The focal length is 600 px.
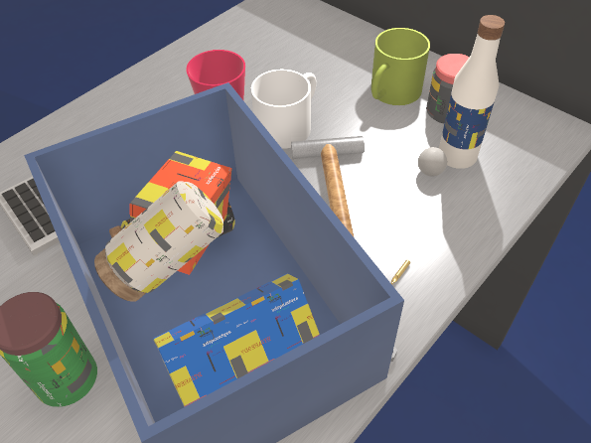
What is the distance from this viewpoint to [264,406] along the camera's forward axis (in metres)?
0.563

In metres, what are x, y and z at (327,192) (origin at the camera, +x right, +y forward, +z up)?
(0.047, 0.877, 0.043)

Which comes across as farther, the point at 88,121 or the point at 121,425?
the point at 88,121

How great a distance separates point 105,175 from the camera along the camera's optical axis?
76.3cm

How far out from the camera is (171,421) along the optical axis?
1.616 ft

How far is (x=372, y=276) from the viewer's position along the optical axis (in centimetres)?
58.1

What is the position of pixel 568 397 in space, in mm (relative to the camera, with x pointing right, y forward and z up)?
(665, 1445, -429)

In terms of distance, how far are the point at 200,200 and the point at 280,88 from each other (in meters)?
0.414

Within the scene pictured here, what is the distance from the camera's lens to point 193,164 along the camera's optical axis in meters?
0.717

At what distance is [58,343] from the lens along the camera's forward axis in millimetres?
599

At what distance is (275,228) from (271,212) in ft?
0.093

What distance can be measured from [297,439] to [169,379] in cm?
16.3

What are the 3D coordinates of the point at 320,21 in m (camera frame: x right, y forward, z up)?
(0.048, 1.159, 0.388)

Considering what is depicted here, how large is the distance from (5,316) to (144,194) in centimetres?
18.4

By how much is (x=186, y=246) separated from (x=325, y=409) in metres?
0.241

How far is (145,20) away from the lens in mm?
2518

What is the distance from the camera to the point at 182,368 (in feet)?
2.061

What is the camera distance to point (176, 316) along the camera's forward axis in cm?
74.7

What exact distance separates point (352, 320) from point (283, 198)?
23.0 centimetres
